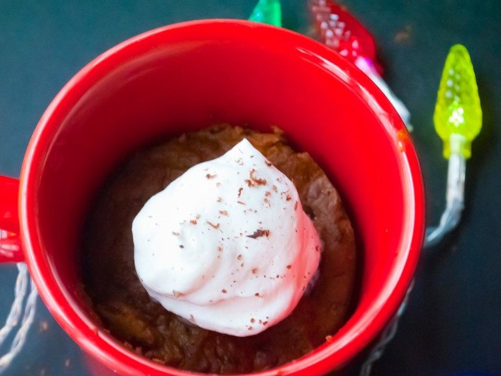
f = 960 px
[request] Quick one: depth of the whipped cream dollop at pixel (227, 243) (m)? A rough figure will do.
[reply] 0.22 m
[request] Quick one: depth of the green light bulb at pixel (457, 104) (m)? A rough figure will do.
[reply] 0.30 m
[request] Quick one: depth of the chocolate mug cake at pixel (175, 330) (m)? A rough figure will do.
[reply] 0.24 m
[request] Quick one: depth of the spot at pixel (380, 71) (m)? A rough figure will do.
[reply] 0.31 m
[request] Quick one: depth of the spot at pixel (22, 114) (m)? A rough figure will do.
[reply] 0.31 m
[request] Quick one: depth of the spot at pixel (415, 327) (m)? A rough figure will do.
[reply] 0.29 m
